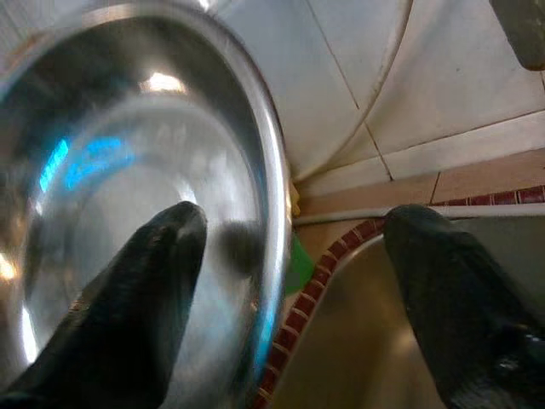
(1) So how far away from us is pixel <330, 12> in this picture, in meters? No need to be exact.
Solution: 0.34
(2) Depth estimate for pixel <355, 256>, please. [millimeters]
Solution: 359
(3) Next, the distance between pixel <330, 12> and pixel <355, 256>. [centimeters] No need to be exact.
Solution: 25
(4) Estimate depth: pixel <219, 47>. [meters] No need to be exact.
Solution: 0.10
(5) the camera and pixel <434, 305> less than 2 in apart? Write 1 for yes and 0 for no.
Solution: 0
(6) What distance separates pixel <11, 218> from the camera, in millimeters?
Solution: 154
